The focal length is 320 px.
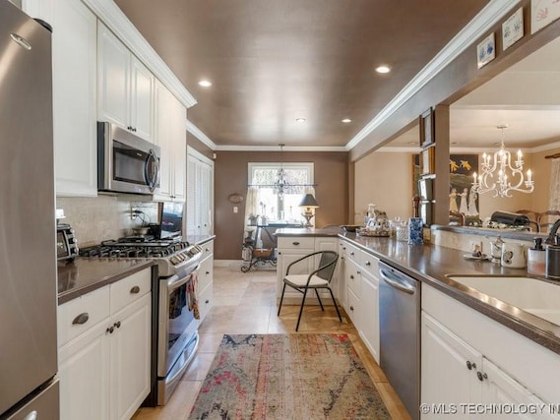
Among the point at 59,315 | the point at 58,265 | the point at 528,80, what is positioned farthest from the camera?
the point at 528,80

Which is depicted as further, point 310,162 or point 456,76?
point 310,162

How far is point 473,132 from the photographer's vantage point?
18.0 ft

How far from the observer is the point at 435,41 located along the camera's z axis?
236 centimetres

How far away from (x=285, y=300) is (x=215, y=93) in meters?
2.56

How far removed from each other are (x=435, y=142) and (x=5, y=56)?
2.79m

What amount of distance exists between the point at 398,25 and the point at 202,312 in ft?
9.32

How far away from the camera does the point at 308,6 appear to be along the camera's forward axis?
1.97 meters

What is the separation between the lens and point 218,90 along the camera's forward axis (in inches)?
137

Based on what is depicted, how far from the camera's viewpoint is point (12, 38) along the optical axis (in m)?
0.84

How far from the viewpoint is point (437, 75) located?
2.72 metres

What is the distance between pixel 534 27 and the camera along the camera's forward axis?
5.32ft

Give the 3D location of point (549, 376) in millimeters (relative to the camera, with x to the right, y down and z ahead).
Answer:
(681, 420, 804)

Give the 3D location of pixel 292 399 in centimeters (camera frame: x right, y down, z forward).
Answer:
(8, 119, 201)

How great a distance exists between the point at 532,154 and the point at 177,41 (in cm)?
761

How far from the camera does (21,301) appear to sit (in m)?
0.88

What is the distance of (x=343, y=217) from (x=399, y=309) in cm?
502

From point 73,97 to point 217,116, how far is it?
2878 mm

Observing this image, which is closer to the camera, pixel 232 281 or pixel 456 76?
pixel 456 76

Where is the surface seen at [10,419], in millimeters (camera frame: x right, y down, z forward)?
(-709, 552, 858)

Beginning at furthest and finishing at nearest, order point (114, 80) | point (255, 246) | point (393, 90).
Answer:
point (255, 246) → point (393, 90) → point (114, 80)

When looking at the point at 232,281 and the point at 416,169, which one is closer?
the point at 232,281

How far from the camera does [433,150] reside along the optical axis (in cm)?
276
